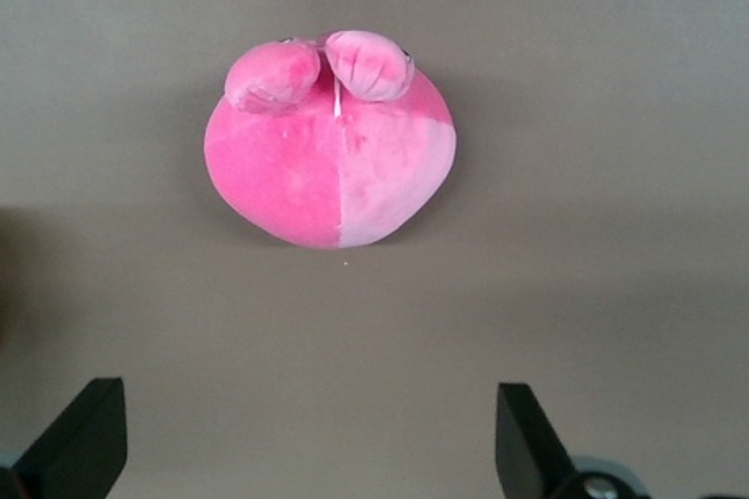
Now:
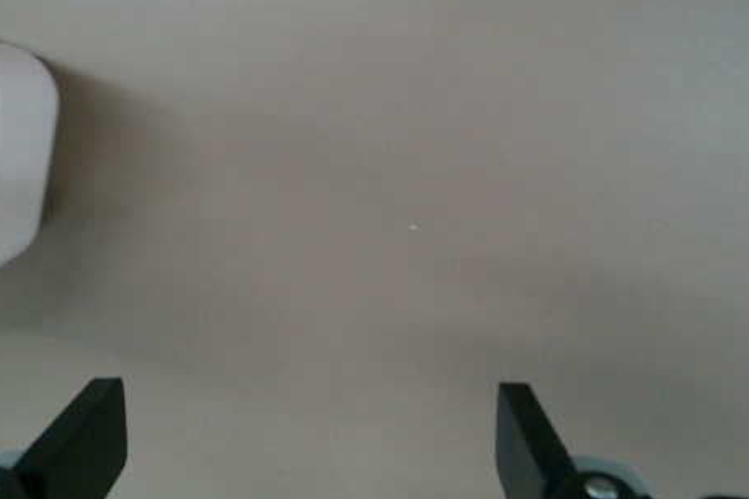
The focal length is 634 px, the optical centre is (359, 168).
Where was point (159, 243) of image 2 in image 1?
[107, 348]
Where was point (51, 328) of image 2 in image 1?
hidden
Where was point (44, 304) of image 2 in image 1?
[15, 438]
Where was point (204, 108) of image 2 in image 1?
[112, 206]
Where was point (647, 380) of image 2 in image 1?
[614, 344]
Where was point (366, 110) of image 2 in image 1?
hidden
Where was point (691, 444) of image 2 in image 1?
[675, 392]
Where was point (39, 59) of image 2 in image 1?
out of view
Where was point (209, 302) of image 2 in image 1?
[173, 390]
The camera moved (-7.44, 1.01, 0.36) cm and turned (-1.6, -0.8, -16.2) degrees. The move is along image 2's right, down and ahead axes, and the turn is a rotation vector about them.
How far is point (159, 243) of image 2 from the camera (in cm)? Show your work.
Same point in image 1: (107, 348)
Lens distortion: small
With the camera's turn undone = (107, 348) rotated by (1.6, 0.8, 16.2) degrees = (81, 253)
Parallax in x = 81 - 159 = -78 px
Pixels from centre = 81 - 359 = -278 px
Depth = (focal length * move right - pixels from centre * move ahead) / parallax = (634 * (-7.44) - (-278) * 0.36) / (-78) = (-4716.96 - (-100.08)) / (-78) = -4616.88 / (-78) = 59.2 cm
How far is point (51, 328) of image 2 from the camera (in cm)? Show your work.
Same point in image 1: hidden, so can't triangulate
Depth by eye ~ 60.6 cm
